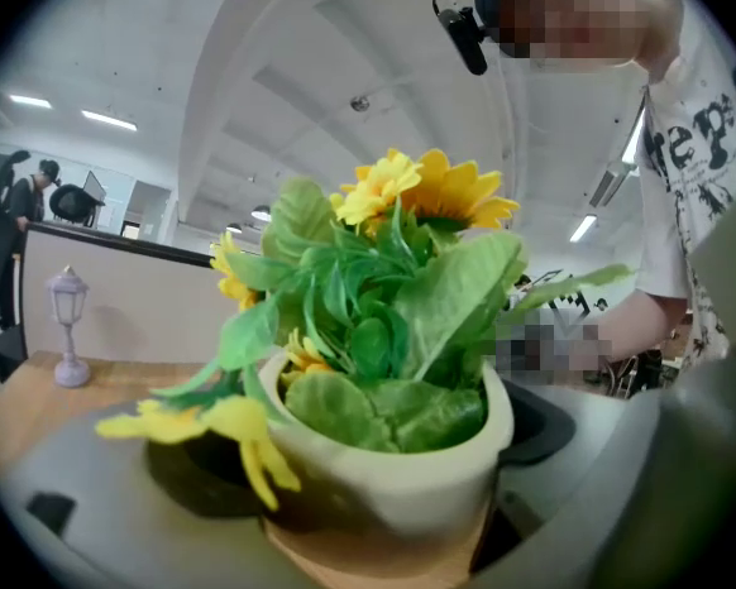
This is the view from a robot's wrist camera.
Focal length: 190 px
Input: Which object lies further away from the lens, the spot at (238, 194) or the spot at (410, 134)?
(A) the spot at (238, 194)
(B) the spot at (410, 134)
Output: A
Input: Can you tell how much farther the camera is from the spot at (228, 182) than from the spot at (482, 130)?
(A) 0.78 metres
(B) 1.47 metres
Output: B
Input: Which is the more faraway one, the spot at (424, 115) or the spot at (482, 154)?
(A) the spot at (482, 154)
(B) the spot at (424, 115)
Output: A
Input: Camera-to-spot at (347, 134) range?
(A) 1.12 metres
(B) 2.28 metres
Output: B
